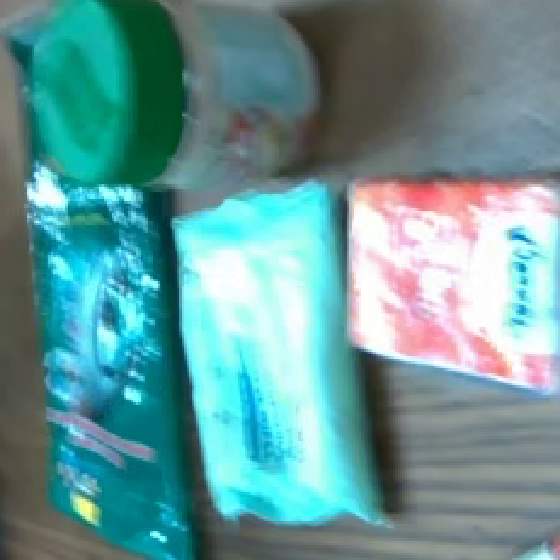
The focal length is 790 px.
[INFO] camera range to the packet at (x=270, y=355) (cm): 29.3
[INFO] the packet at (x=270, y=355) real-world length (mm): 124
